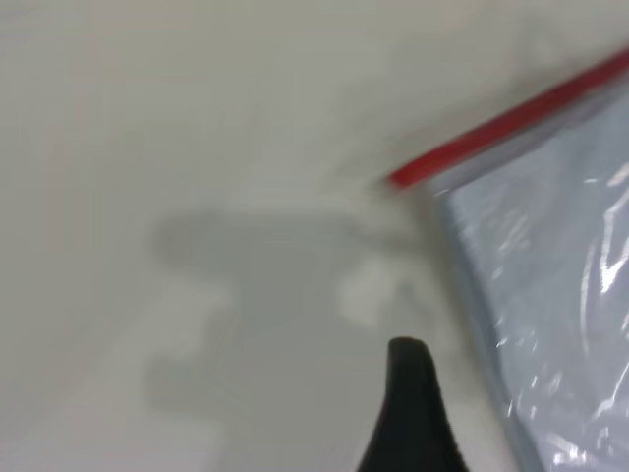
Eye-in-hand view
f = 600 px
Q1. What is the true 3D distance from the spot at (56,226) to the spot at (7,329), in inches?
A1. 2.0 inches

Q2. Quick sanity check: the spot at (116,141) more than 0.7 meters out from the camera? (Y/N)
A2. N

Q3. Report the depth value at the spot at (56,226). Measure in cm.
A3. 27.9 centimeters

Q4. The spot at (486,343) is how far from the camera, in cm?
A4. 28.0 centimeters

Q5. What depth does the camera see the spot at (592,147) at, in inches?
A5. 11.5 inches

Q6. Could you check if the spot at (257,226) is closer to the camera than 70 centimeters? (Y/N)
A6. Y

